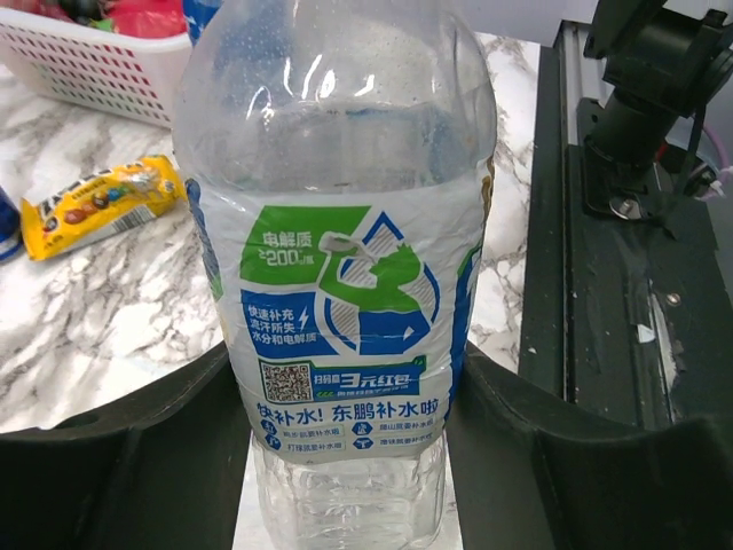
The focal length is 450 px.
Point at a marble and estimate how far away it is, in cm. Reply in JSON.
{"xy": [100, 320], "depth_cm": 30.3}
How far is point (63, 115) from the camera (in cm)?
44.4
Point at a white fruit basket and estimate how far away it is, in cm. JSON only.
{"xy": [67, 62], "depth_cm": 38.6}
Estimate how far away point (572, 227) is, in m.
0.394
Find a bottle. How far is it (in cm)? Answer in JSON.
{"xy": [335, 120], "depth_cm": 7.1}
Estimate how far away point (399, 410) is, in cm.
10.0
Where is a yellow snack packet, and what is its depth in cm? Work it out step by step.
Location: (105, 203)
Endpoints: (89, 175), (111, 235)
Size in pixels = √((111 - 89)² + (235 - 175)²) = 64 px
Physical size ≈ 4.7 cm
Distance from the camera = focal length × physical size / size in pixels = 450 × 4.7 / 64 = 33.0 cm
